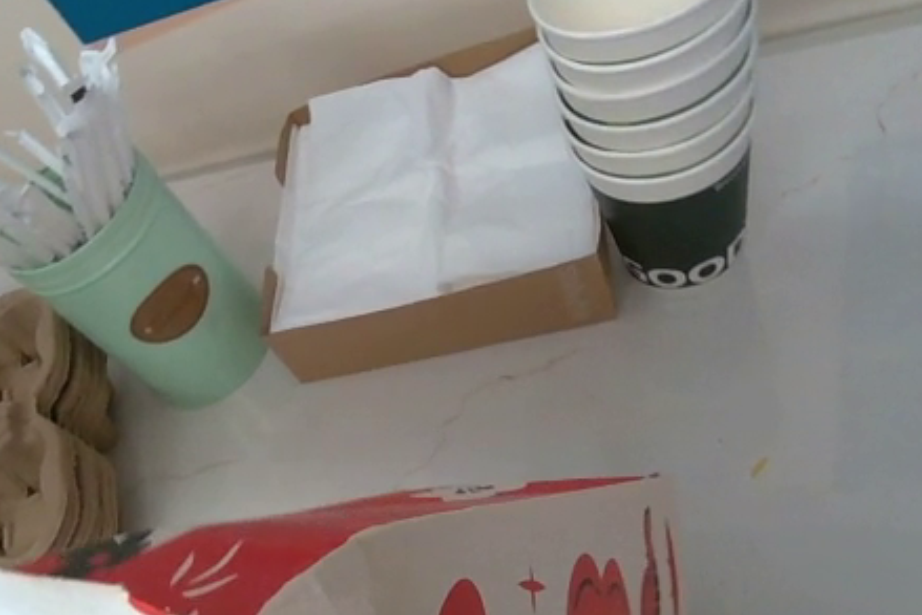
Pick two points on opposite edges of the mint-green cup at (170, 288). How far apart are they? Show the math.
True span ~ 9.5 cm
Opposite edges: (103, 349), (216, 249)
Span in the image = sqrt((216 - 103)**2 + (349 - 249)**2) = 151 px
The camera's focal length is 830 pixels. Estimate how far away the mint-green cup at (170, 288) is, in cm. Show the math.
Depth = focal length * true span / span in the image = 830 * 9.5 / 151 = 52.2 cm
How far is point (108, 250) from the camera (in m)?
0.460
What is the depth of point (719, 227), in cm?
41.4
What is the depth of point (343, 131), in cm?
57.8
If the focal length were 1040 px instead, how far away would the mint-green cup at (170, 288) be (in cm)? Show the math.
Depth = focal length * true span / span in the image = 1040 * 9.5 / 151 = 65.4 cm
